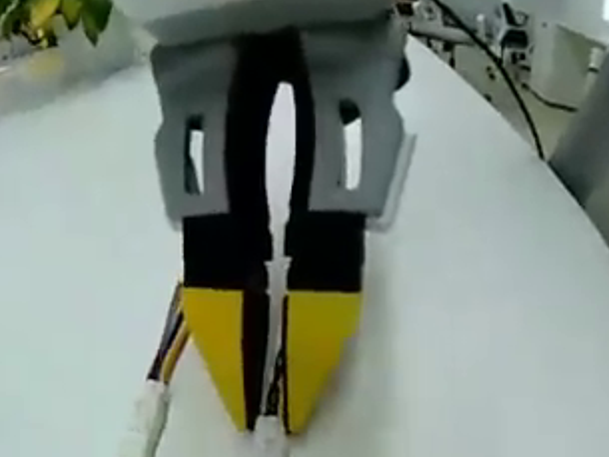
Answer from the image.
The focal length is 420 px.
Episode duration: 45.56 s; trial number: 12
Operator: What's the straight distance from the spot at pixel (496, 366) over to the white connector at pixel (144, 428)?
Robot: 13.9 centimeters
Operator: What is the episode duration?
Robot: 45.56 s
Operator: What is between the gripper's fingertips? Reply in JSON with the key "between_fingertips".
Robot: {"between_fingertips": "wires with a white connector"}
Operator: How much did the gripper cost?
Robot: The photo can't show what the gripper cost.
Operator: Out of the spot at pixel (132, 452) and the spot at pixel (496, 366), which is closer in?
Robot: the spot at pixel (132, 452)
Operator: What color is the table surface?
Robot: White
